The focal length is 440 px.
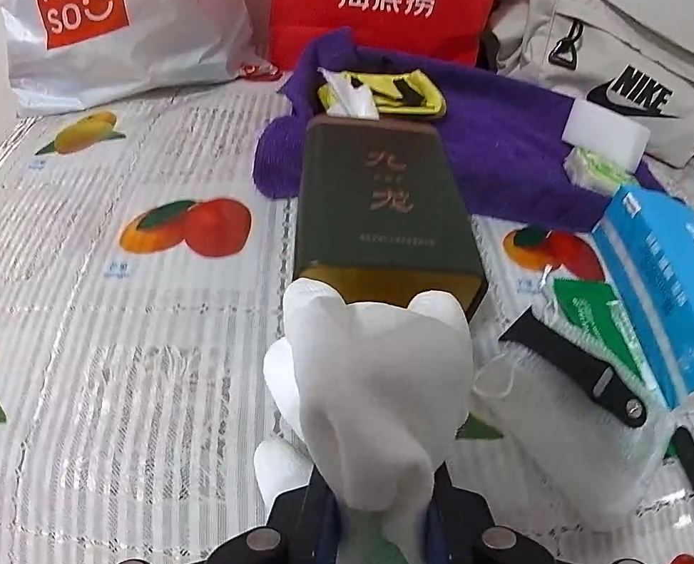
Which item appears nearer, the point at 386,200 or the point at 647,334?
the point at 386,200

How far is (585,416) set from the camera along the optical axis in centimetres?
19.1

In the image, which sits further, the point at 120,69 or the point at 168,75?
the point at 168,75

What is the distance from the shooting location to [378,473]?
86 millimetres

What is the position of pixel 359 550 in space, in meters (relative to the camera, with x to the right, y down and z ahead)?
(0.002, 0.066, 0.094)

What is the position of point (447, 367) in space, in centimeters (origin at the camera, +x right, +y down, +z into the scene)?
(2.3, 2.0, 9.8)

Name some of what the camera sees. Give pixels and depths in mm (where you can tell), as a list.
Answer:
- purple towel [498,149]: 357 mm
- green packet [588,305]: 249 mm
- white sponge [607,131]: 352 mm
- dark green tin box [385,212]: 185 mm
- white soft cloth [377,390]: 90 mm
- clear plastic bag [570,455]

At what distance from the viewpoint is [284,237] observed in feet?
0.847

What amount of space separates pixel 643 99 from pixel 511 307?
0.384 metres

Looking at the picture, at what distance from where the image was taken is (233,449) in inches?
6.74

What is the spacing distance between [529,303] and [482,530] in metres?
0.198

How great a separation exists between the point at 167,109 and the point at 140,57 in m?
0.058

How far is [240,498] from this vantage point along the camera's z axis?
0.515ft

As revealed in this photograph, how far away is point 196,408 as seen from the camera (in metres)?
0.182

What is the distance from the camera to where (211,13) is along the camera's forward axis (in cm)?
33.0

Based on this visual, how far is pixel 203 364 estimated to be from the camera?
0.646 ft

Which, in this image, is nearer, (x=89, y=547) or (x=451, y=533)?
(x=451, y=533)

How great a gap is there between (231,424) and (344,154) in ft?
0.454
